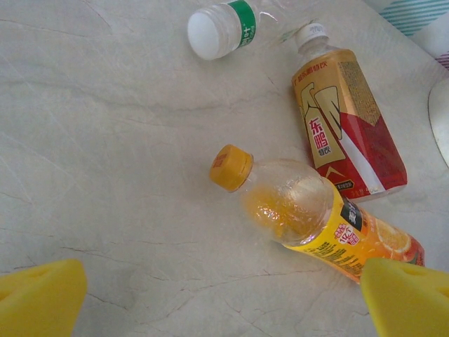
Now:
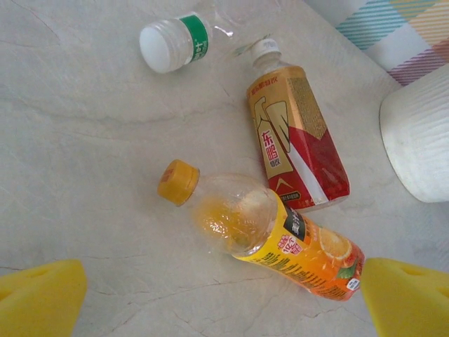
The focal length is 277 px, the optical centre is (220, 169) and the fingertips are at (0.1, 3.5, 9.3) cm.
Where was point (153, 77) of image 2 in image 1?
[199, 65]
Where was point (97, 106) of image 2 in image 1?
[147, 93]
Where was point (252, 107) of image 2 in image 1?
[298, 95]
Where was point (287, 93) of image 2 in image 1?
[337, 78]
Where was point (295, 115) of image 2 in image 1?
[346, 100]
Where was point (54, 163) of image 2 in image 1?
[109, 149]
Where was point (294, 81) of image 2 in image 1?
[345, 64]
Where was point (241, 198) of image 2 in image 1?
[297, 184]
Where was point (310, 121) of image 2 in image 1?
[363, 106]
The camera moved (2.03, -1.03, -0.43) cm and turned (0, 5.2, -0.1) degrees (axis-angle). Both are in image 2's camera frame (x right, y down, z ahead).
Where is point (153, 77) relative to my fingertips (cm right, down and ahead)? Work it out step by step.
Match in image 1: (199, 65)
Lens distortion: small
Without the rotation = (199, 65) rotated by (0, -5.2, 0.1) degrees = (174, 64)
Disparity in x = 174 - 153 = 21 px
Pixels from centre = 174 - 220 = -46 px
Depth = (focal length * move right - pixels from centre * move ahead) / disparity = (277 * 2.03 - (-46) * (-0.43)) / 21 = (562.31 - 19.78) / 21 = 542.53 / 21 = 25.8 cm
Right of the camera = (x - centre x) * depth / focal length = (153 - 220) * 25.8 / 277 = -6.2 cm
Down from the camera = (y - centre y) * depth / focal length = (77 - 169) * 25.8 / 277 = -8.6 cm
Offset = (right, down, depth) - fingertips = (-6.2, -8.6, 25.8) - (0.1, 3.5, 9.3) = (-6.3, -12.1, 16.5) cm
Between the fingers? no
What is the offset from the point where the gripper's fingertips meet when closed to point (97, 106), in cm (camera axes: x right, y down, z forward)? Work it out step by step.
Match in image 1: (147, 93)
Lens distortion: small
Without the rotation = (147, 93) rotated by (0, -5.2, 0.1) degrees = (120, 91)
Disparity in x = 120 - 97 = 23 px
Pixels from centre = 120 - 220 = -100 px
Depth = (focal length * move right - pixels from centre * move ahead) / disparity = (277 * 2.03 - (-100) * (-0.43)) / 23 = (562.31 - 43) / 23 = 519.31 / 23 = 22.6 cm
Right of the camera: about -10.2 cm
Down from the camera: about -5.2 cm
Offset = (right, down, depth) - fingertips = (-10.2, -5.2, 22.6) - (0.1, 3.5, 9.3) = (-10.3, -8.7, 13.3) cm
Between the fingers? no
